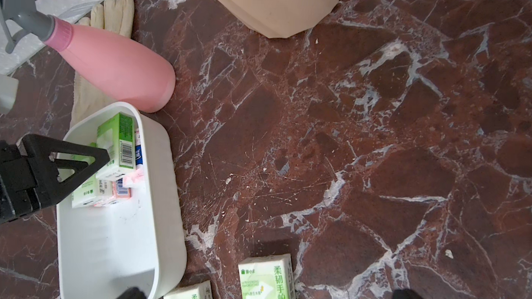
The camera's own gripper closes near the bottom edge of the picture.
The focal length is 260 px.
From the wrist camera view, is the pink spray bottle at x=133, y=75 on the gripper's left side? Yes.
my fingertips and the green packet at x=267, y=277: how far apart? About 0.186 meters.
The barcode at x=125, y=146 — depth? About 0.340 meters.
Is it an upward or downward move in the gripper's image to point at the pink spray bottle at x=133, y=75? Up.
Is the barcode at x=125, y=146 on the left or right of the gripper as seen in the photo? Left.
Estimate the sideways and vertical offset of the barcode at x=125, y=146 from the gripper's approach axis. Left 0.192 meters / down 0.058 meters.
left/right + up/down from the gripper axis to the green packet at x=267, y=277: Left 0.002 meters / down 0.140 meters.
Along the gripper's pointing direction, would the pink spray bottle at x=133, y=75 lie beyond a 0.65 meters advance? No.
